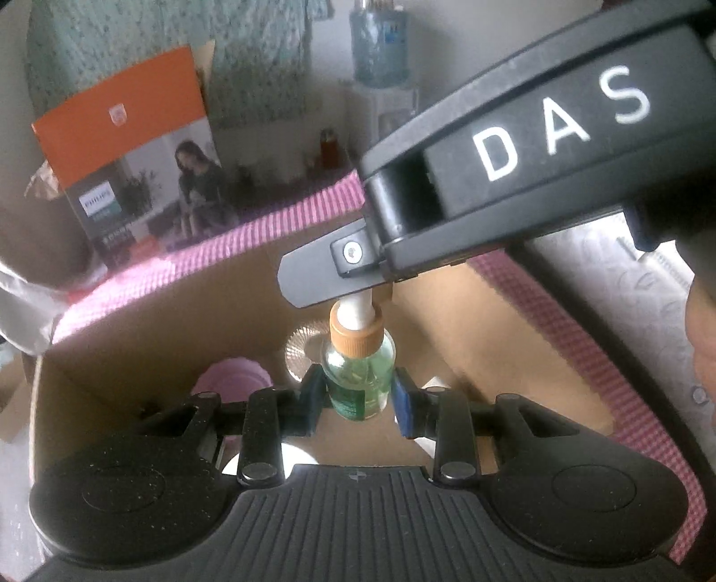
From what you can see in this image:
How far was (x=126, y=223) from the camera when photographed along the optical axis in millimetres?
693

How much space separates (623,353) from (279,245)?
0.557 metres

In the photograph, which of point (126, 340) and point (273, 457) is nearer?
point (273, 457)

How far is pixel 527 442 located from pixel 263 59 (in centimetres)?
145.2

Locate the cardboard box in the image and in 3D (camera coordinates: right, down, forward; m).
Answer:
[134,322], at (-0.151, 0.018, 0.190)

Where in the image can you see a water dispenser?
(380, 58)

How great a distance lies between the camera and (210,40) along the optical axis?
90.6 centimetres

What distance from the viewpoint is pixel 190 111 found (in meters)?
0.621

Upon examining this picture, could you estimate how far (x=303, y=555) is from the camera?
0.040m

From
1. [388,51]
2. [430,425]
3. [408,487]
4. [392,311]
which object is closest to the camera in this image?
[408,487]

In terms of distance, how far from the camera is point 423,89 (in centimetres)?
140.5

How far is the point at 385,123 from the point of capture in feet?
4.137

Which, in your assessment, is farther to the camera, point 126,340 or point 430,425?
point 126,340

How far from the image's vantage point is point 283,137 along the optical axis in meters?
1.318

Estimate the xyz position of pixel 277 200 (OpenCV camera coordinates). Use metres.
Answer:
(-0.321, -0.376, 1.263)

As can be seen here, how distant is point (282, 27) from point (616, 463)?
1490 mm

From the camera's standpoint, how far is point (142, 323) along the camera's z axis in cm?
19.3

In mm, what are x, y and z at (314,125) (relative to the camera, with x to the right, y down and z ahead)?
(-195, -752, 1335)

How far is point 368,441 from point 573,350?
7.29 inches
